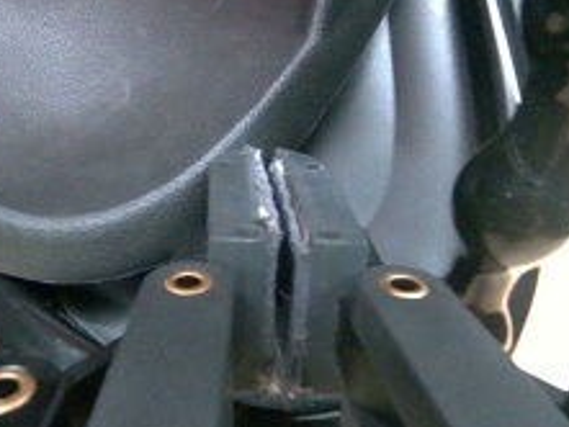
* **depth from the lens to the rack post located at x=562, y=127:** 68 millimeters
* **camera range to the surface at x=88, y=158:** 123 millimeters
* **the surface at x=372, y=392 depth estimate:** 74 millimeters
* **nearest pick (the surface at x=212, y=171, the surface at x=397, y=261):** the surface at x=212, y=171
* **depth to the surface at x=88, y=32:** 140 millimeters
